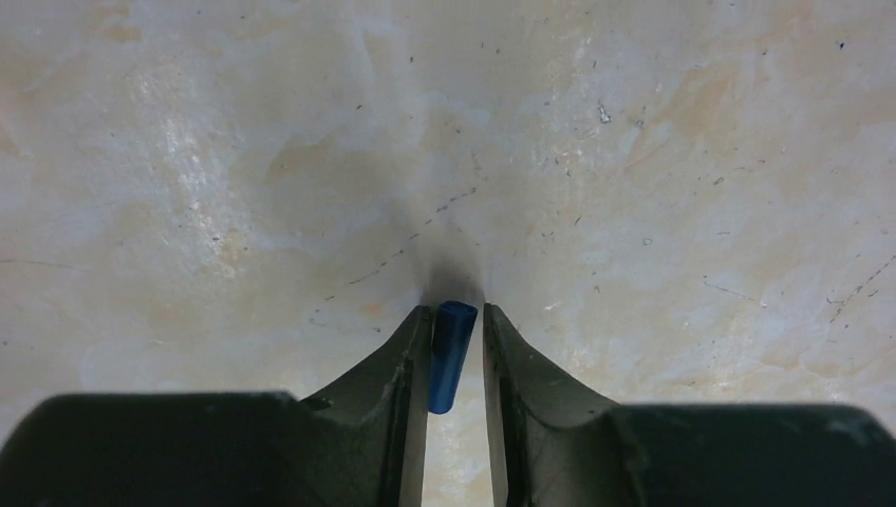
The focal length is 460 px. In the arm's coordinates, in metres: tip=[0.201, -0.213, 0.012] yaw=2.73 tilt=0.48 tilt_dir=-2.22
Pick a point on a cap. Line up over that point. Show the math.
Cap: at (450, 359)
Spot straight below the gripper: (455, 312)
Offset right in the picture ≈ -0.002 m
Offset up in the picture ≈ -0.016 m
Picture right, in the arm's axes = (cos(yaw), sin(yaw)) = (cos(2.73), sin(2.73)) = (-0.916, 0.400)
Picture up, in the arm's axes = (-sin(yaw), cos(yaw)) = (-0.400, -0.916)
Move = offset right · picture right + offset up · picture up = -0.002 · (-0.916, 0.400) + (-0.016) · (-0.400, -0.916) = (0.008, 0.014) m
Target = tip + move = (0.201, -0.213) + (0.008, 0.014) = (0.209, -0.199) m
Distance to move = √(0.008² + 0.014²) = 0.016 m
Lined up already (within 0.02 m)? 0.016 < 0.02, so yes
